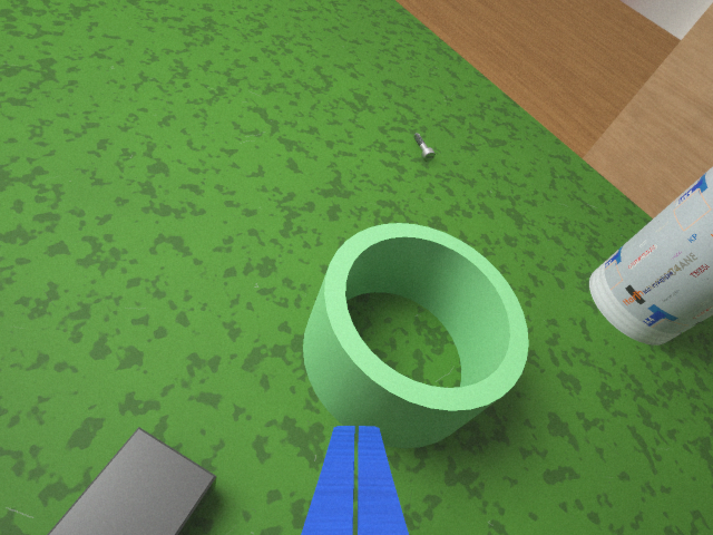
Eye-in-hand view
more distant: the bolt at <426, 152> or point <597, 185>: Point <597, 185>.
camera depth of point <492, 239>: 12.2 inches.
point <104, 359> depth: 7.6 inches.
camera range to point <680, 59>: 52.7 inches.
